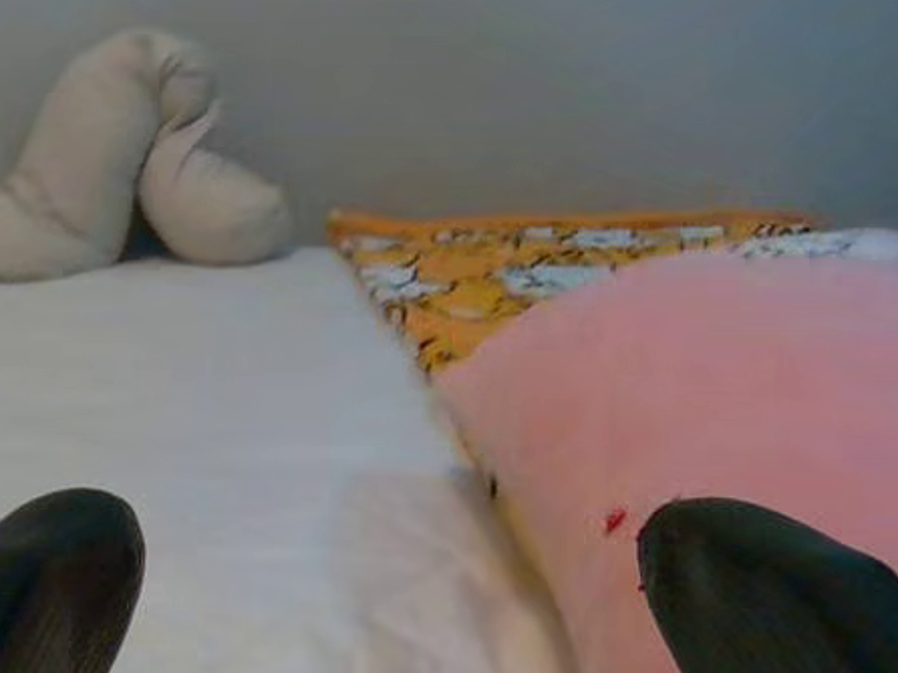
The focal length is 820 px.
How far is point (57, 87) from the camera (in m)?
1.077
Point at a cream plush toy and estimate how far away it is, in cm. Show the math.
Pixel: (127, 119)
Edge pixels: (101, 45), (117, 258)
Size in pixels = √((117 − 101)² + (258 − 45)²) = 214 px
Real size ≈ 27.2 cm
Depth = focal length × real size ÷ size in pixels = 820 × 27.2 ÷ 214 = 104.2 cm
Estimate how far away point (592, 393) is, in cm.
31.7
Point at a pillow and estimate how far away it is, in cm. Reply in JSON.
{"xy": [798, 387], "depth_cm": 26.0}
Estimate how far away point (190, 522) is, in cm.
47.6
